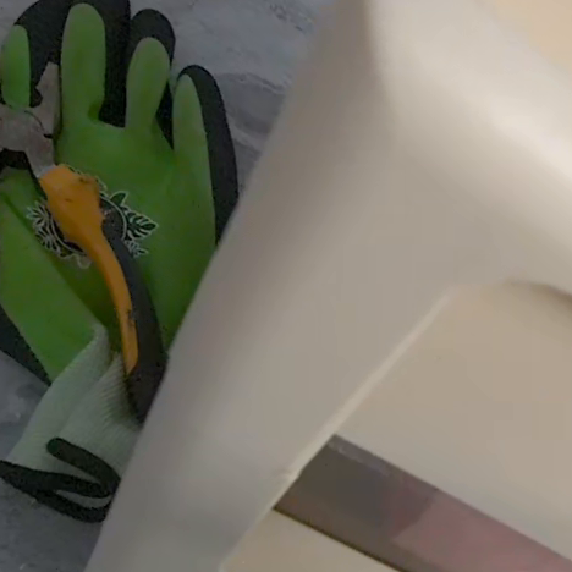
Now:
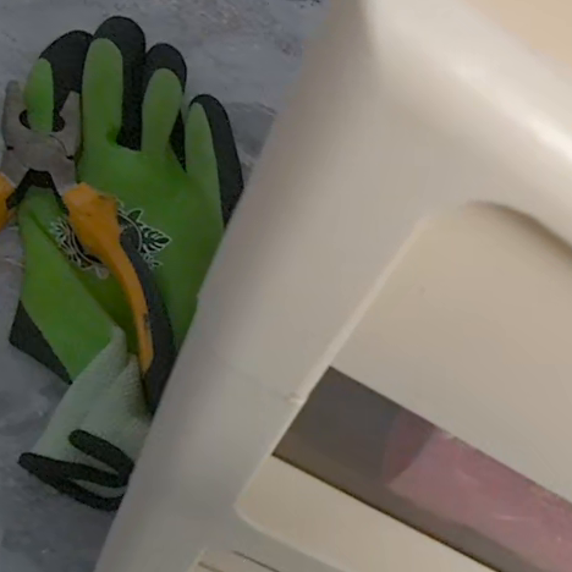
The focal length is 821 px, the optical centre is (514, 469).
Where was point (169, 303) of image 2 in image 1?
[155, 297]
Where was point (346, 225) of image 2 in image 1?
[347, 300]
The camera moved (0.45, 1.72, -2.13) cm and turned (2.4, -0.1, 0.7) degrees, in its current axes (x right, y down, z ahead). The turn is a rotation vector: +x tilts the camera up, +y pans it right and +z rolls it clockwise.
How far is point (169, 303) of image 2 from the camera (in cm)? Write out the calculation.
In image 1: (155, 297)
Lens distortion: small, but non-square pixels can throw off triangulation
Estimated depth ~ 36.1 cm
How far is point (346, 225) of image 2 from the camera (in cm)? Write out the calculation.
In image 1: (347, 300)
Lens distortion: small, but non-square pixels can throw off triangulation
Estimated depth ~ 10.8 cm
